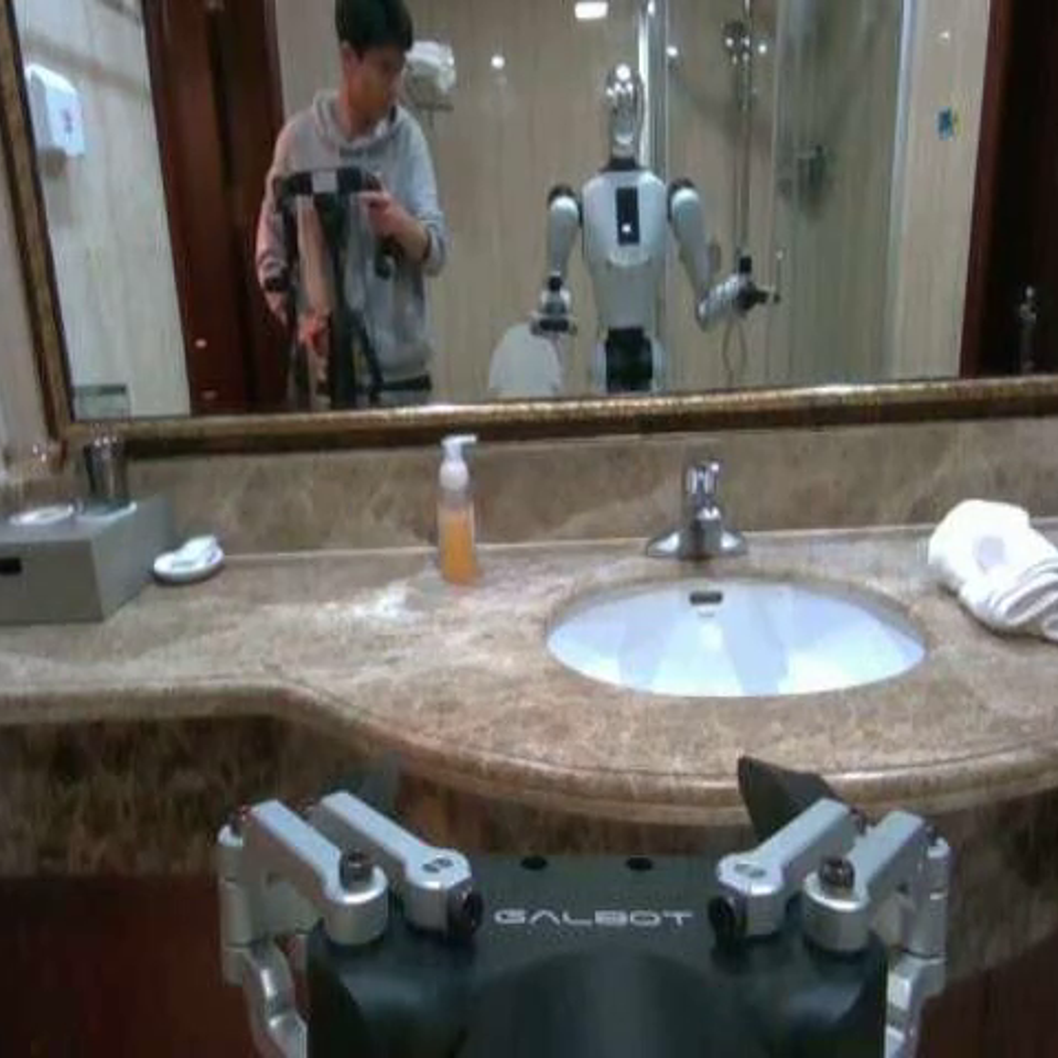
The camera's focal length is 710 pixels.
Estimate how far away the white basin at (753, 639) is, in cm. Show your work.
Physical size ≈ 37.8 cm
Edges: (549, 639), (920, 639)
Size in pixels = 920 − 549 = 371 px
Depth = focal length × physical size / size in pixels = 710 × 37.8 / 371 = 72.3 cm
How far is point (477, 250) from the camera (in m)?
2.86
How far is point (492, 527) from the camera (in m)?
0.97
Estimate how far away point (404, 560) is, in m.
0.94
